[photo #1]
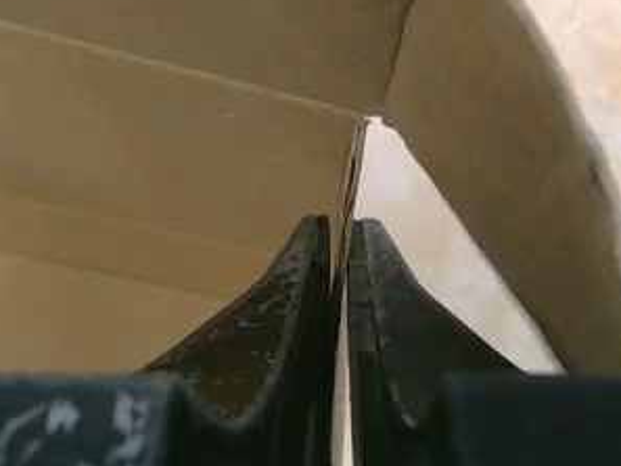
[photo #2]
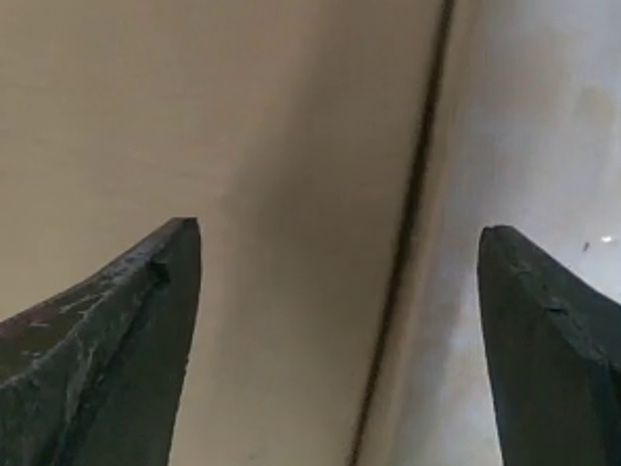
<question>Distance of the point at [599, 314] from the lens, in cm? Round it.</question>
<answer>10 centimetres</answer>
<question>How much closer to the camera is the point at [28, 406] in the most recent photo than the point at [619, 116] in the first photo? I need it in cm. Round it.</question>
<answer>30 centimetres</answer>
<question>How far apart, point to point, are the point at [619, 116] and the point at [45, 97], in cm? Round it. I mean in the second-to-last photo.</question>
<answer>27 centimetres</answer>
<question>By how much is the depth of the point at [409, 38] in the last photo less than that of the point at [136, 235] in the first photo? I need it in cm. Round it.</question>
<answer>13 centimetres</answer>
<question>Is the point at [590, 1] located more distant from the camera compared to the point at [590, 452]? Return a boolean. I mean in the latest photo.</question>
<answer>true</answer>
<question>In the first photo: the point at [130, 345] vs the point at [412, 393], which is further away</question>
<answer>the point at [130, 345]</answer>
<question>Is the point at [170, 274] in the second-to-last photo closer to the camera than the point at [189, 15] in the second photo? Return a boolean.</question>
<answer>false</answer>
